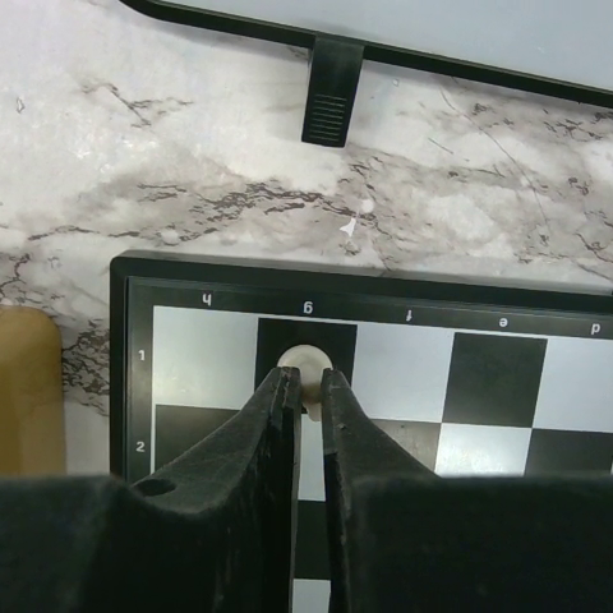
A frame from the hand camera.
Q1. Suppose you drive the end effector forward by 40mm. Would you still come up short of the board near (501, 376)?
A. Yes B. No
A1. B.

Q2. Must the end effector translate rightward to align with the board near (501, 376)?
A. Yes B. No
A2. A.

